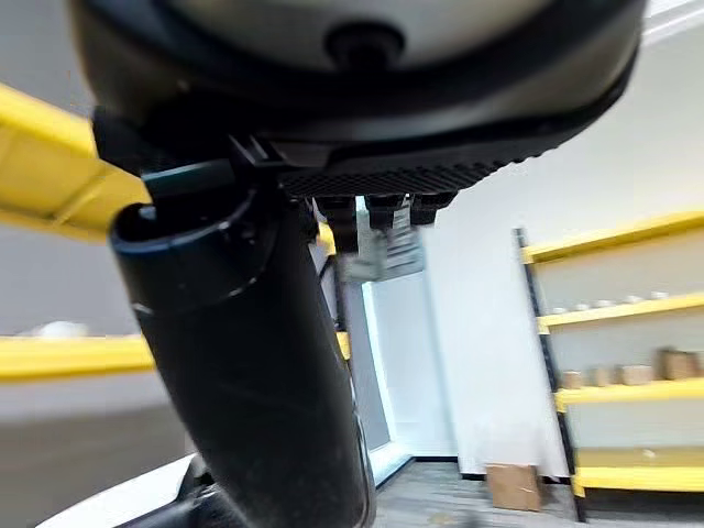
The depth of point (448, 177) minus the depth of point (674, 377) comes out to -132.5 cm.
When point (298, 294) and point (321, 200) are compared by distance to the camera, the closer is point (298, 294).
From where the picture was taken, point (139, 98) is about 5.1 cm away.
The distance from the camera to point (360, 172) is 6.4 cm.
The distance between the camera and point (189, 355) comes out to 6.7 cm.
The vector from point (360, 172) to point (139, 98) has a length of 3.7 cm.
